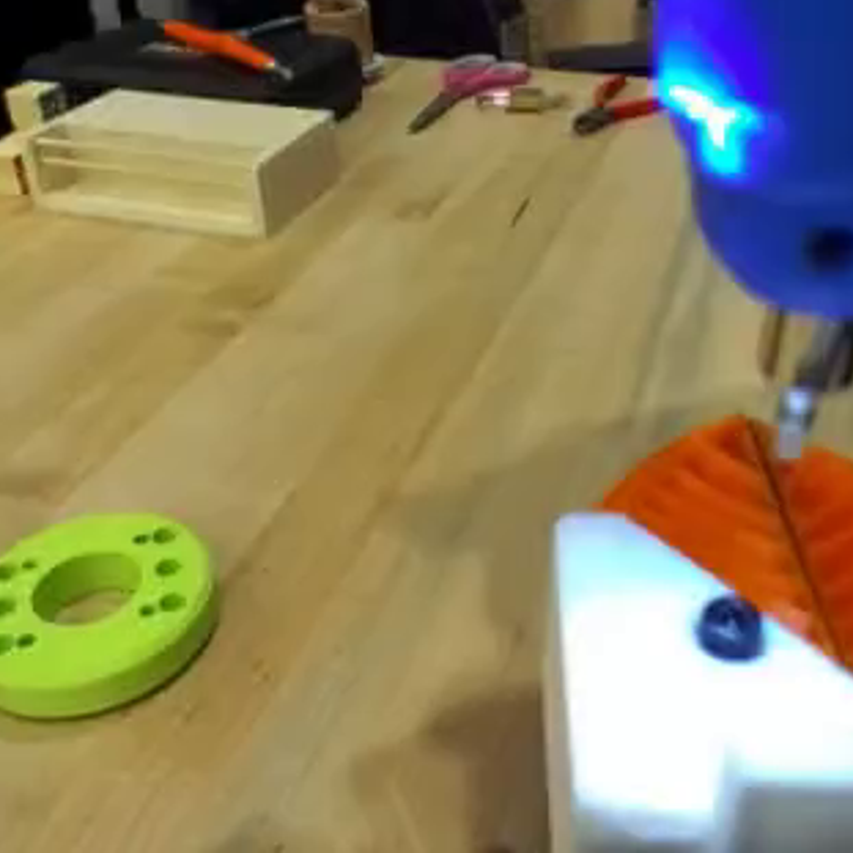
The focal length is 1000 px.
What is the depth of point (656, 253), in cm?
63.8
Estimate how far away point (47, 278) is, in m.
0.611
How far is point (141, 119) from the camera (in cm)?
70.9
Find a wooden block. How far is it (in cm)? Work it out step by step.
Pixel: (201, 165)
Opposite edges: (27, 146), (336, 179)
Size in pixels = √((336 - 27)² + (179 - 146)²) = 311 px
Real size ≈ 21.1 cm
Distance = focal length · real size / size in pixels = 1000 · 21.1 / 311 = 67.8 cm
